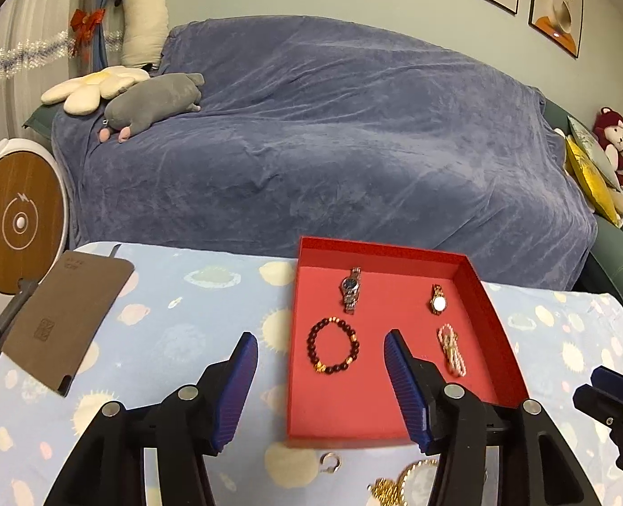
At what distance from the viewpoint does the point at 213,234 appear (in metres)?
0.818

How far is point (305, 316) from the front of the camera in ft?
1.023

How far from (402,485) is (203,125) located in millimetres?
1000

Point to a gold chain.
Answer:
(383, 493)

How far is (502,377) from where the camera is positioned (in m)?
0.236

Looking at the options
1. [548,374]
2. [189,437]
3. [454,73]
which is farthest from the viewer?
[454,73]

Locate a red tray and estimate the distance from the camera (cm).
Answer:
[495, 321], 27.1 cm

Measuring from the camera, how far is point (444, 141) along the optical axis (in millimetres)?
946

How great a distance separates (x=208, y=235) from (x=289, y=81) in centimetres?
68.5

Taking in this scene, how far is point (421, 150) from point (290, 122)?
0.467 m

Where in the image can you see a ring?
[330,463]

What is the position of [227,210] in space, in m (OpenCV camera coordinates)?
(-0.243, -0.126, 0.782)

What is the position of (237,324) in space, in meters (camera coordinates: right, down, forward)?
(-0.082, 0.079, 0.293)

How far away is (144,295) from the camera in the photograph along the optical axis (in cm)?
30.6

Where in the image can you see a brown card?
[66,315]

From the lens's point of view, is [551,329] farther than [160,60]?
No

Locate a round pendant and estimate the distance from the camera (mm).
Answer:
[418,483], 171 mm

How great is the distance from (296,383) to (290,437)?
0.256ft

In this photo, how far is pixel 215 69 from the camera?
1.034 m

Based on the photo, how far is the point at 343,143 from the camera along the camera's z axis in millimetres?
782

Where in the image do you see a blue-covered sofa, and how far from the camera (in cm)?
(320,146), 75.8 cm

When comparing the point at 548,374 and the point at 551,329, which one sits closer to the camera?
the point at 548,374

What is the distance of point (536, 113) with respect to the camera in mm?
1017
